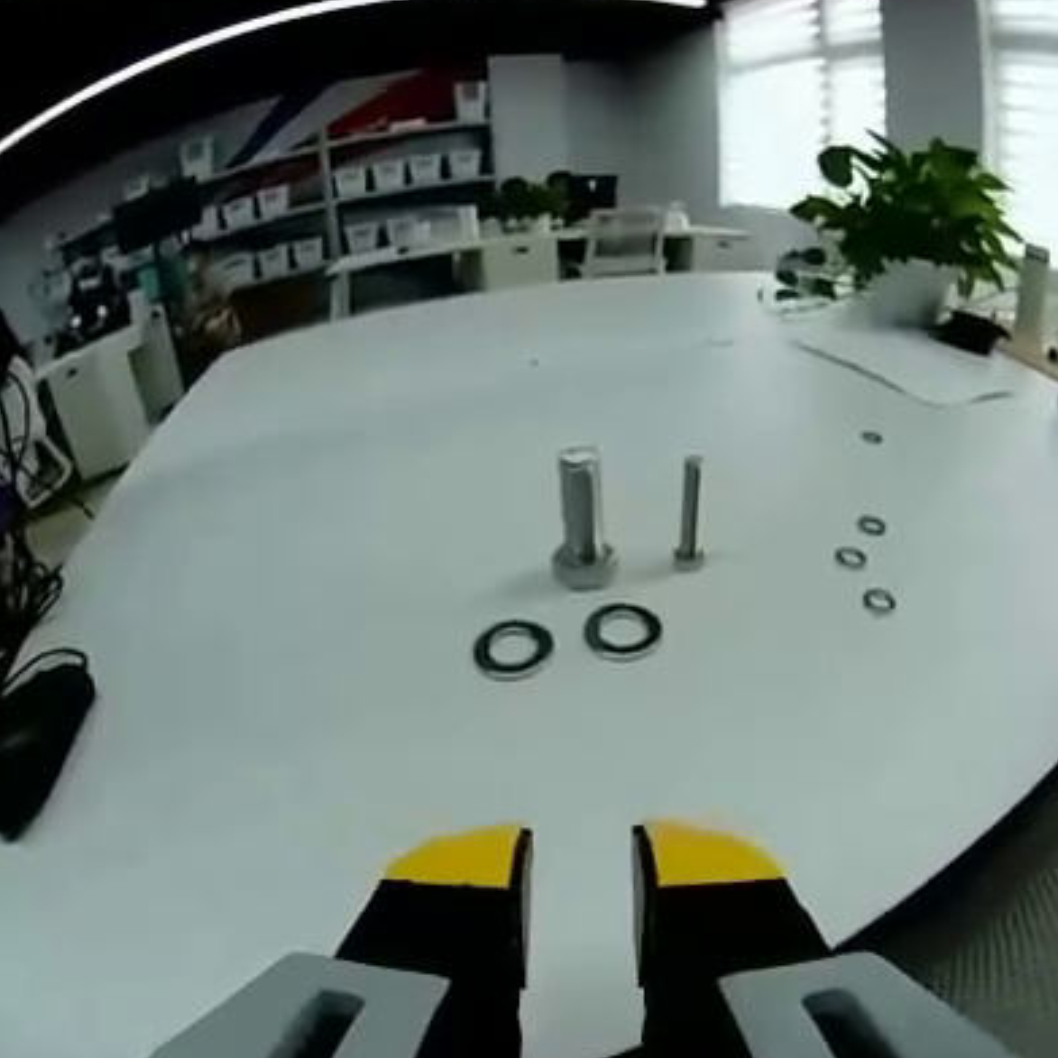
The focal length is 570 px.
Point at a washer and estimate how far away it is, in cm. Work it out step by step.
Pixel: (602, 618)
Edge pixels: (585, 631), (661, 631)
Apparent size = 661 - 585 = 76 px
Actual size ≈ 3.6 cm
Depth = focal length × actual size / apparent size = 570 × 3.6 / 76 = 27.0 cm
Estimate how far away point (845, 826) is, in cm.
17.5
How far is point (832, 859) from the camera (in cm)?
16.5
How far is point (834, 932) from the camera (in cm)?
14.4
